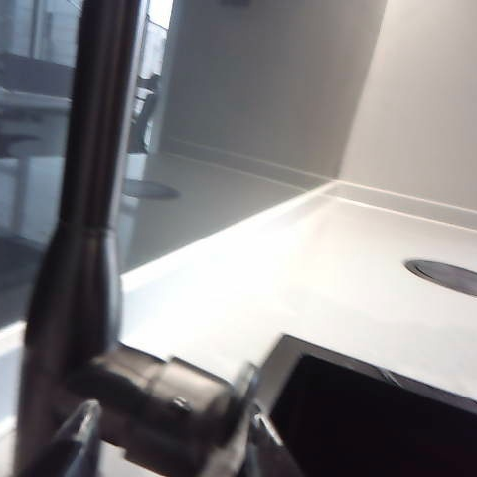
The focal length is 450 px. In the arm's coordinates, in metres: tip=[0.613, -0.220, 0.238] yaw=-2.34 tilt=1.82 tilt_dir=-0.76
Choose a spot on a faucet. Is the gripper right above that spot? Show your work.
Faucet: at (85, 230)
Going straight down, the gripper lands: below the image
Error right in the image ≈ -0.043 m
Error up in the image ≈ 0.088 m
Image right, in the arm's axes = (cos(yaw), sin(yaw)) = (cos(-2.34), sin(-2.34)) = (-0.696, -0.718)
Image up, in the arm's axes = (-sin(yaw), cos(yaw)) = (0.718, -0.696)
Move = error right · image right + error up · image up = -0.043 · (-0.696, -0.718) + 0.088 · (0.718, -0.696) = (0.093, -0.030) m
Target = tip + move = (0.613, -0.220) + (0.093, -0.030) = (0.706, -0.250) m
Distance to move = √(0.093² + (-0.030)²) = 0.098 m
Lined up (within 0.02 m)? 0.098 ≥ 0.02, so no
